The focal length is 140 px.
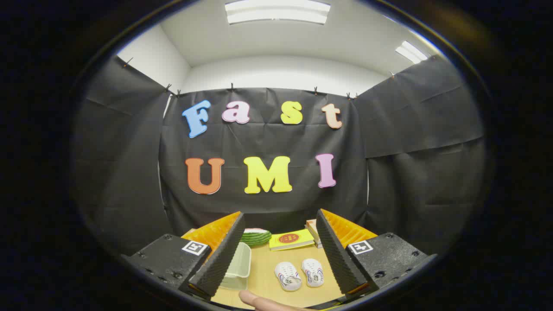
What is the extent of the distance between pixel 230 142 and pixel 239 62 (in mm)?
1189

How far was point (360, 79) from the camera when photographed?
4.443 ft

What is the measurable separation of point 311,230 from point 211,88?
165.2 cm

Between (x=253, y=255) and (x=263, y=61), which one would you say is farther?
(x=263, y=61)

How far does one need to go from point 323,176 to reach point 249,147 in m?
0.64

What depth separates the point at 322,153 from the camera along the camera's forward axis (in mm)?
1107

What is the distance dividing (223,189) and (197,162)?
32.8 cm

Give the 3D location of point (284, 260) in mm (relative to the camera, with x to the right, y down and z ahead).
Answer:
(24, 635, 539)

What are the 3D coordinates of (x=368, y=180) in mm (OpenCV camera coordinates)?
(824, 251, 1100)

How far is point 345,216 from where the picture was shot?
1.03 meters

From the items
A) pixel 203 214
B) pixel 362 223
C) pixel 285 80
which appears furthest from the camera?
pixel 285 80

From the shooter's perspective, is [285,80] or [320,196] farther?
[285,80]

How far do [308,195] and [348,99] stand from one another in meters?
1.18

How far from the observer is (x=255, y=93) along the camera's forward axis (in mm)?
1118

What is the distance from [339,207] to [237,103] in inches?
53.13

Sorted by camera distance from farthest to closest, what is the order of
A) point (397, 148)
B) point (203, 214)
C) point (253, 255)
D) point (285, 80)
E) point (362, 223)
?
1. point (285, 80)
2. point (362, 223)
3. point (203, 214)
4. point (397, 148)
5. point (253, 255)

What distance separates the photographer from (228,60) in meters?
1.23

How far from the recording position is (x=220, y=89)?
1.07 meters

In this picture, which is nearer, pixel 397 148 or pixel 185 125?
pixel 397 148

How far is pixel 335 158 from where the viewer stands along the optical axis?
43.85 inches

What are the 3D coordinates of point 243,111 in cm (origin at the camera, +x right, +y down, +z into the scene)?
(-30.3, -43.1, 107.1)

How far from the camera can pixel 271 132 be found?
3.545 feet

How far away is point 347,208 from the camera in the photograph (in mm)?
1048
